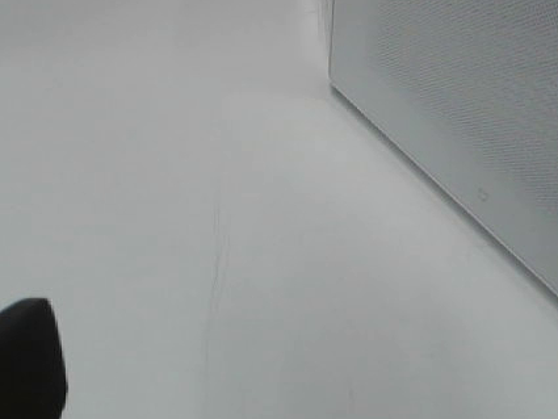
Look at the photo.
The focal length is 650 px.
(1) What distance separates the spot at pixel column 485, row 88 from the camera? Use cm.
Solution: 36.9 cm.
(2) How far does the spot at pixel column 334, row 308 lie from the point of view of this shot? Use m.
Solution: 0.405 m.
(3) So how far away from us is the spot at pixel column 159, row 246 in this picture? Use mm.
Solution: 440 mm.
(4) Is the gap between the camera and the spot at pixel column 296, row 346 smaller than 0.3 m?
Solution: No.
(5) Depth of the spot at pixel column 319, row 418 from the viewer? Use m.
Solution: 0.361 m.
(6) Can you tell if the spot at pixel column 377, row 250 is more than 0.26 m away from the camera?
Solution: Yes.
